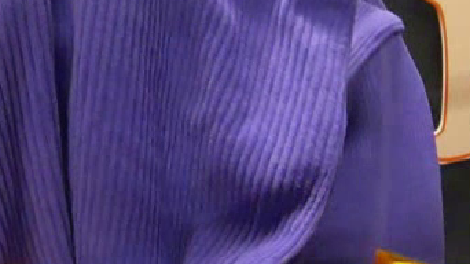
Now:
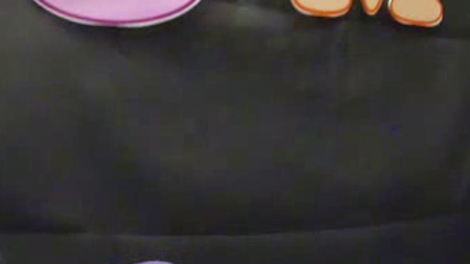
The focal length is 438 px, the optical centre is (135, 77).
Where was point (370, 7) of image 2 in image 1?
out of view
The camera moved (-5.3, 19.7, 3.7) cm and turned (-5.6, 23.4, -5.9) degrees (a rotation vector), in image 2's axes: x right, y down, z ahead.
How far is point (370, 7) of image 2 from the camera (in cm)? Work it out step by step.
Match in image 1: out of view, so can't triangulate
Depth ≈ 56.4 cm
